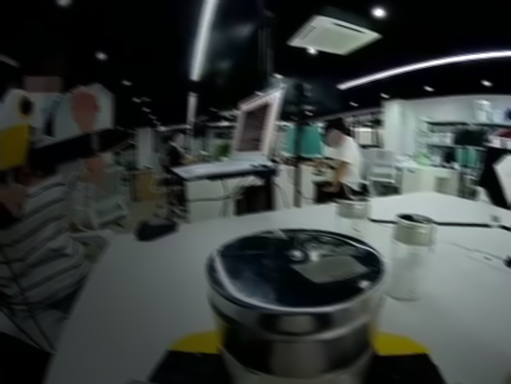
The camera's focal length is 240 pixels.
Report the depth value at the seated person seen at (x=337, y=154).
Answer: Measured from the camera, the seated person seen at (x=337, y=154) is 2.25 meters away.
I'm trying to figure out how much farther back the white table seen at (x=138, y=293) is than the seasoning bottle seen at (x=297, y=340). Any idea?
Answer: Subtracting the depth of the seasoning bottle seen at (x=297, y=340) from that of the white table seen at (x=138, y=293) gives 0.21 meters.
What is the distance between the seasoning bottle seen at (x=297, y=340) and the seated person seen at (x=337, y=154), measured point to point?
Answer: The direct distance between the seasoning bottle seen at (x=297, y=340) and the seated person seen at (x=337, y=154) works out to 2.37 meters.
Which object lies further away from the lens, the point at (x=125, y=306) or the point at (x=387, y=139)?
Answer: Between the point at (x=125, y=306) and the point at (x=387, y=139), the object deeper in the scene is the point at (x=387, y=139).
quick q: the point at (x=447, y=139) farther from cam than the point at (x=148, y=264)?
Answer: Yes.
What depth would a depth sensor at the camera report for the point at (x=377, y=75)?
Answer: From the viewpoint of this photo, the point at (x=377, y=75) is 3.81 meters away.
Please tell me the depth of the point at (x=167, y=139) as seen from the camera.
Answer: The point at (x=167, y=139) has a depth from the camera of 5.37 meters.
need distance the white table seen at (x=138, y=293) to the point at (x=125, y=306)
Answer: Straight-line distance, the white table seen at (x=138, y=293) to the point at (x=125, y=306): 0.03 meters.
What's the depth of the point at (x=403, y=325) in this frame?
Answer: Relative to the camera, the point at (x=403, y=325) sits at a depth of 0.16 meters.
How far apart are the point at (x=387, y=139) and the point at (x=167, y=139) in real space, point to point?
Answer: The point at (x=167, y=139) lies at a distance from the point at (x=387, y=139) of about 5.19 meters.
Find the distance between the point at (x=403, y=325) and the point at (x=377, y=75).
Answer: Going straight from the point at (x=403, y=325) to the point at (x=377, y=75) covers 4.83 meters.
